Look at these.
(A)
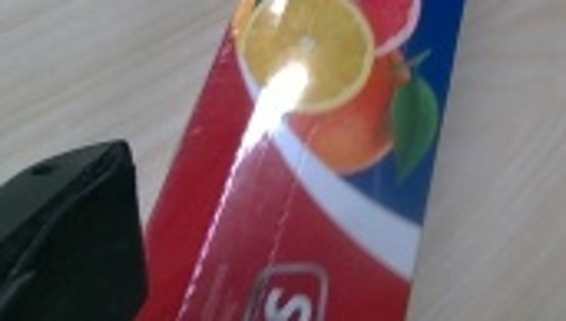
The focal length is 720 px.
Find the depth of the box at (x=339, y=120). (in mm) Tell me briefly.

Around 150 millimeters.

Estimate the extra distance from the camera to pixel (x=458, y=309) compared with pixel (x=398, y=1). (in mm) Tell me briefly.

Close to 25 millimeters.

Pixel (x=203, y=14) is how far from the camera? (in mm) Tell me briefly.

Close to 219 millimeters.

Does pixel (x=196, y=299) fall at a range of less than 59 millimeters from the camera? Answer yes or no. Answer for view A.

No

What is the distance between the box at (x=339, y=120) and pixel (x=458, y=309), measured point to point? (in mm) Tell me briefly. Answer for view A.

Around 69 millimeters, point to point.

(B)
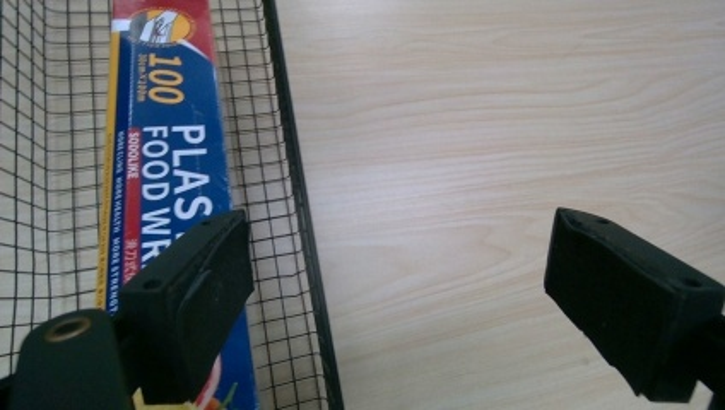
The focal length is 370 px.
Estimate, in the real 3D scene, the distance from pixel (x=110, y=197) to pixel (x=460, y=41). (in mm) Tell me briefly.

About 287 millimeters, straight-line.

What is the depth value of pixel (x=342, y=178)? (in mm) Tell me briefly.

267 millimeters or so.

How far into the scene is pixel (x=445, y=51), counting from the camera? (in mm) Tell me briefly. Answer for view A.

About 159 millimeters from the camera.

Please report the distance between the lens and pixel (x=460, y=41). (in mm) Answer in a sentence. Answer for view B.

Pixel (x=460, y=41) sits about 319 millimeters away.

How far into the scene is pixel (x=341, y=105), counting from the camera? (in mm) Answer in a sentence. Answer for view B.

The camera is 282 millimeters from pixel (x=341, y=105).

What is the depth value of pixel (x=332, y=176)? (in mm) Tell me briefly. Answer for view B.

Close to 266 millimeters.

